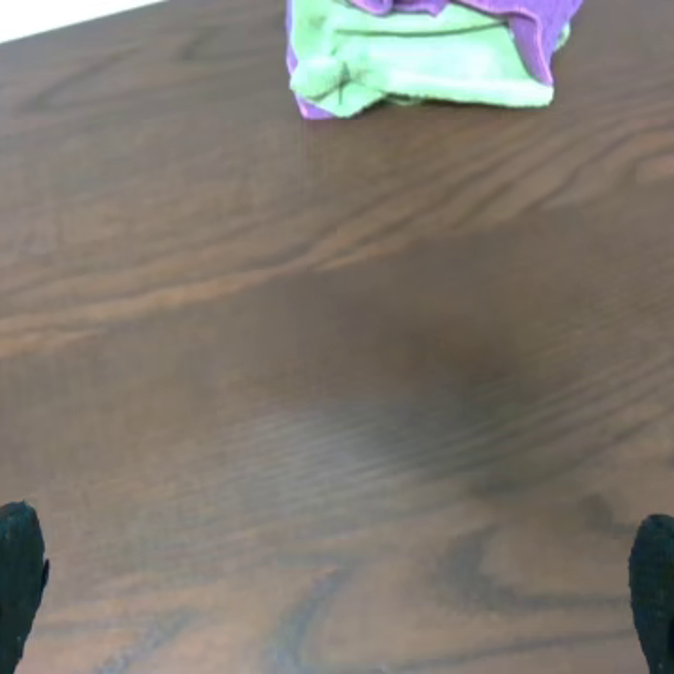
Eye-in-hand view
Prompt: From the tips of the fingers, how far is it to the cloth at pixel (397, 57)? A rough figure will do.
Response: roughly 390mm

